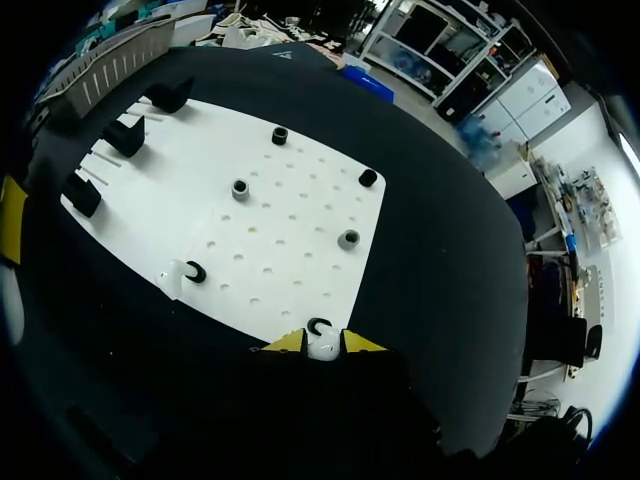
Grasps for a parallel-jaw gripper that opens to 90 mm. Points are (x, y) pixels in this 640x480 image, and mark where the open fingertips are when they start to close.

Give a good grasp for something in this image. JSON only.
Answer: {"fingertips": [[183, 249], [192, 317]]}

